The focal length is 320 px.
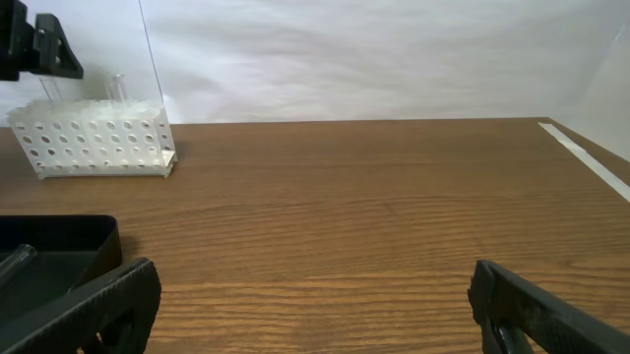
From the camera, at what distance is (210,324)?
0.268m

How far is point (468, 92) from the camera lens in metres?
0.619

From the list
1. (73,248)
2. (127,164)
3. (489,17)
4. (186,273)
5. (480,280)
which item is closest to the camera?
(480,280)

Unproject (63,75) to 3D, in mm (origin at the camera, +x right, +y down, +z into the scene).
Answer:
(-292, -123, 374)

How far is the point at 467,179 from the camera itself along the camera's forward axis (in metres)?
0.461

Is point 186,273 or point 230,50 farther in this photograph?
point 230,50

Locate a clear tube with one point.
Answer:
(15, 261)

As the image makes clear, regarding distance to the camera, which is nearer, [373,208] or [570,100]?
[373,208]

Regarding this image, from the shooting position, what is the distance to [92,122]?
41.4 centimetres

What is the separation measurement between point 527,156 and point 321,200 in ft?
1.175

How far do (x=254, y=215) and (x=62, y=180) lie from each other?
0.290 meters

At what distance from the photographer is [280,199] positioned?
0.418 m

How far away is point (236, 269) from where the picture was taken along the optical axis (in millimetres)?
318

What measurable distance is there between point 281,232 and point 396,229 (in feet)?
0.432

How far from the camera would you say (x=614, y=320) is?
0.904ft

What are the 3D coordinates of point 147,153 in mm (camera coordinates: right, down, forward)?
(-229, -36, 443)

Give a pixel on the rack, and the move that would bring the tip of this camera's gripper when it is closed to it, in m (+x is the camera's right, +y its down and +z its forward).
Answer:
(95, 138), offset (-0.289, -0.086, 0.326)

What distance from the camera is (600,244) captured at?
352 millimetres

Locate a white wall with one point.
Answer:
(395, 59)

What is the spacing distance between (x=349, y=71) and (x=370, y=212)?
0.301 meters
